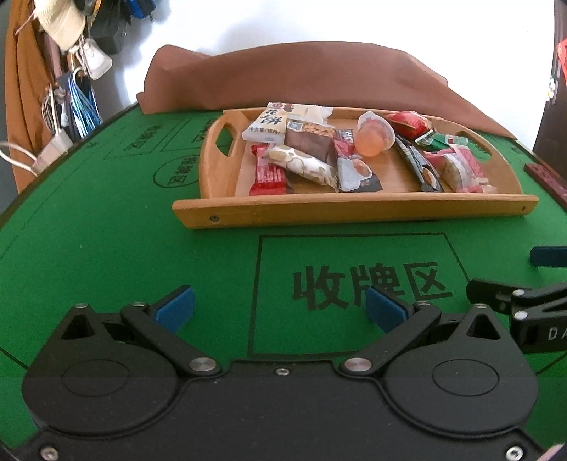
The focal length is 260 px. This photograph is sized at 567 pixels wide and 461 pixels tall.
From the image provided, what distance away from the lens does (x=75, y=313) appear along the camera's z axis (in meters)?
0.073

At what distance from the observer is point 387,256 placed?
0.593 feet

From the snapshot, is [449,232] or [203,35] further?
[203,35]

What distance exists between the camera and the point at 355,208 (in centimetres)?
19.4

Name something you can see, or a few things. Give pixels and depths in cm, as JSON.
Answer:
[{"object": "wooden tray", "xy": [354, 209], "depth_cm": 19.4}]

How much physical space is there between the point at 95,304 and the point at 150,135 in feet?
1.095

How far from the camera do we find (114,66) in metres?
0.793

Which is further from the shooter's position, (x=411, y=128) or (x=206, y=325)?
(x=411, y=128)

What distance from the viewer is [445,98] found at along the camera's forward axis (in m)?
0.433

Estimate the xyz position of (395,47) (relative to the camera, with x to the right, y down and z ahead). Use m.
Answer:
(0.416, -0.647, 0.745)

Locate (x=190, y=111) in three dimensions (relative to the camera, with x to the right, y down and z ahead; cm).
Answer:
(-18.4, -22.7, 47.9)

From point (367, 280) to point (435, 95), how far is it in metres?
0.491

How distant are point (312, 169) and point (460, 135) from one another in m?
0.277

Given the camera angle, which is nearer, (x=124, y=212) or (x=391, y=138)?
(x=124, y=212)

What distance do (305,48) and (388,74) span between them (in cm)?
18.8

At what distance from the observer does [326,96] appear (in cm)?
44.0

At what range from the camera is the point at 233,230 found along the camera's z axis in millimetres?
206

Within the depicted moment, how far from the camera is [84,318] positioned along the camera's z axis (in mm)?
74
